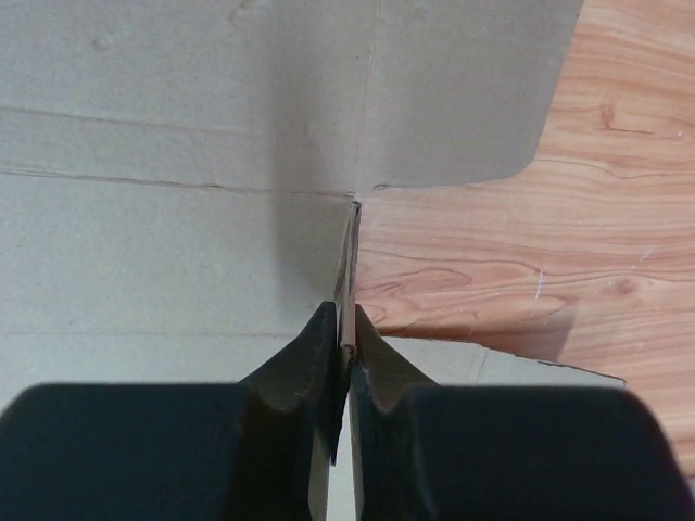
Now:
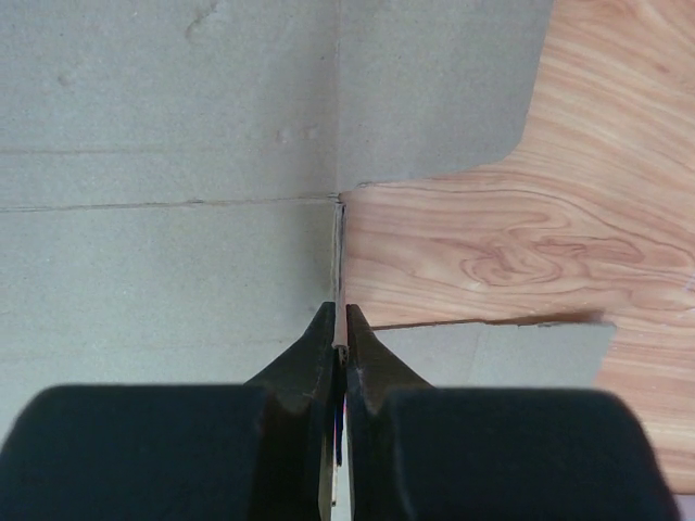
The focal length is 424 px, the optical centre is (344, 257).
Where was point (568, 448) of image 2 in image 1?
on the gripper
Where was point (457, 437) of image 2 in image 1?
on the gripper
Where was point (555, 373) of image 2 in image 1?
hidden
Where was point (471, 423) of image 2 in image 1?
on the gripper
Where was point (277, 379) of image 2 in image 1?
on the gripper
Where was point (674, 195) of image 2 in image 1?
[473, 215]
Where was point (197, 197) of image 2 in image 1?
moved
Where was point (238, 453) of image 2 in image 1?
on the gripper
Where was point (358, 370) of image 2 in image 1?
on the gripper
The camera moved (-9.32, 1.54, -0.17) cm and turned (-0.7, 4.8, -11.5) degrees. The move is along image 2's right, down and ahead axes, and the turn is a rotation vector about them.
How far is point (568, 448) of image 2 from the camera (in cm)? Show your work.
In image 1: it moves with the camera, so can't triangulate
Estimated depth ≈ 3.1 cm
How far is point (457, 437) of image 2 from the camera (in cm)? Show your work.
In image 1: it moves with the camera, so can't triangulate
Estimated depth ≈ 3.2 cm
